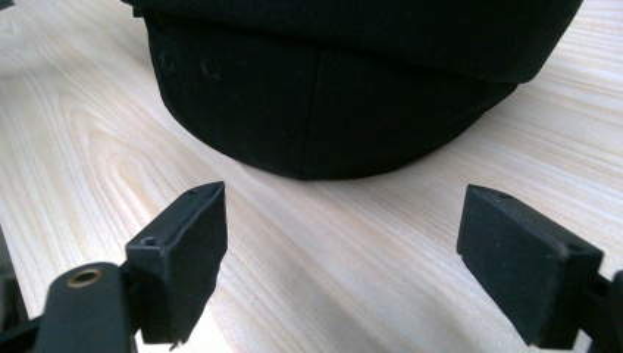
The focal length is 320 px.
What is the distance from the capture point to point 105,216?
0.175 m

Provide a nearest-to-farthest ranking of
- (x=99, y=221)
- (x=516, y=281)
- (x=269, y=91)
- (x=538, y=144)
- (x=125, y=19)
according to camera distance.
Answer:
(x=516, y=281)
(x=269, y=91)
(x=538, y=144)
(x=99, y=221)
(x=125, y=19)

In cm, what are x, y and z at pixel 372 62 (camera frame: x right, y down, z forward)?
(2.1, -4.0, 11.1)

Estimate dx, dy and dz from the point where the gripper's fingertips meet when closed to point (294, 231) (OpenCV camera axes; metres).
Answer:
(-0.016, 0.019, 0.034)

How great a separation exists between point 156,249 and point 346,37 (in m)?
0.083

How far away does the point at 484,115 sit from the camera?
0.167 m

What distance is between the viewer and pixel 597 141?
5.69 inches

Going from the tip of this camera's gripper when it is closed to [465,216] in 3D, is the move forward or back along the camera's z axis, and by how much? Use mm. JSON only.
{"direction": "back", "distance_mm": 20}

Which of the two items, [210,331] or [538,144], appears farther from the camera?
[538,144]

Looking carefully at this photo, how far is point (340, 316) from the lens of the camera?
0.120 meters

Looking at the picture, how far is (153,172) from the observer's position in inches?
7.45

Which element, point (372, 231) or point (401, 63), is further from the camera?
point (372, 231)

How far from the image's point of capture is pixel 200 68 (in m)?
0.132

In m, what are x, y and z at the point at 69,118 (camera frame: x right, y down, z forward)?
(-0.187, -0.045, 0.245)

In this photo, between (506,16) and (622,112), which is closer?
(506,16)

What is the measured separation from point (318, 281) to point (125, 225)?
0.359ft

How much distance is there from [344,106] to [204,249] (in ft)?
0.244

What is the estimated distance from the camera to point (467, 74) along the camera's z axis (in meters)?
0.114

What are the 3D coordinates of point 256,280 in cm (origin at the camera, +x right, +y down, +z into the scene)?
(-2.3, 4.4, 13.6)

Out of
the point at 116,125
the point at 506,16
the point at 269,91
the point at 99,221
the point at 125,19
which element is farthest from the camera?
the point at 125,19

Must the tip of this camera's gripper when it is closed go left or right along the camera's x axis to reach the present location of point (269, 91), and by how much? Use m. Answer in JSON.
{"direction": "left", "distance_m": 0.025}

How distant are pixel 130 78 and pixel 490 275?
288mm

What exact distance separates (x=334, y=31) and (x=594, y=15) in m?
0.204

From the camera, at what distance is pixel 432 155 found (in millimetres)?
157

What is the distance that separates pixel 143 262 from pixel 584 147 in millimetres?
179

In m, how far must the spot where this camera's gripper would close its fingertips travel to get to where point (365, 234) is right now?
0.035

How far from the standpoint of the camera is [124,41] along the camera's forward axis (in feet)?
1.024
